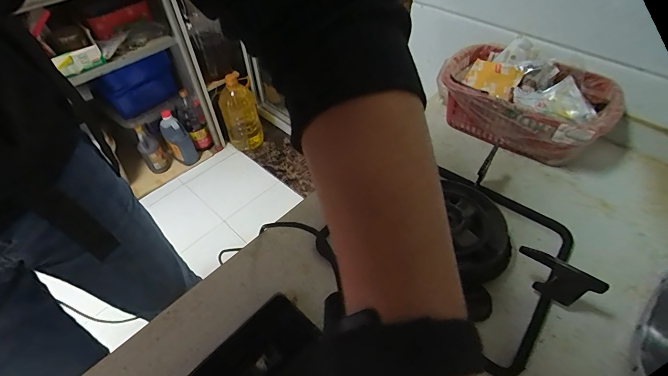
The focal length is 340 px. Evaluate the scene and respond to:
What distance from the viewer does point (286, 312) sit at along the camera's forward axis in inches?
13.42

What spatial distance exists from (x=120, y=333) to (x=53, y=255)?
0.520 metres

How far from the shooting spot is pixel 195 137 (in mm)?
1568

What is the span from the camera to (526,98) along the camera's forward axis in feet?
1.543

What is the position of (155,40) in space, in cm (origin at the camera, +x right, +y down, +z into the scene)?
(-63.2, -52.1, 121.6)

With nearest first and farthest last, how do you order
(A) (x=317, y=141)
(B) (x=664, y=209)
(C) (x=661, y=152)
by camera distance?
(A) (x=317, y=141) < (B) (x=664, y=209) < (C) (x=661, y=152)

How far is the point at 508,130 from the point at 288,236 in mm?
318

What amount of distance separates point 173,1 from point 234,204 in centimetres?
77.1

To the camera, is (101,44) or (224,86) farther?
(224,86)

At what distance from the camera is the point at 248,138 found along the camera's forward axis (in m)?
1.649

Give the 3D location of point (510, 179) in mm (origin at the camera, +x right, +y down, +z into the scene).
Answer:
(233, -12, 455)

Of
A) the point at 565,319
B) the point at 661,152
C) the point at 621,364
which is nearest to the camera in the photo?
the point at 621,364

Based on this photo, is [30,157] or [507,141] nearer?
[30,157]

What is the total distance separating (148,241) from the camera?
549 mm

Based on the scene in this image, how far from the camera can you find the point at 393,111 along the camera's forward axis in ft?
0.537

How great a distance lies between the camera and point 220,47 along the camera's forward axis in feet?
4.722

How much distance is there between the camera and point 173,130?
57.44 inches

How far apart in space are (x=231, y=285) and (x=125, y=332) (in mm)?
680

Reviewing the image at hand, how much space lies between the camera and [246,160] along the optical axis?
160.6 cm

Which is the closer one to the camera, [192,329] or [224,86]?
[192,329]

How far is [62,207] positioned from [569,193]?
1.970ft

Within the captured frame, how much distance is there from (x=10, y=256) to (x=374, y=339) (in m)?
0.453

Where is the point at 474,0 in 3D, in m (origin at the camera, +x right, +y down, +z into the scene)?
(0.202, -0.271, 0.497)
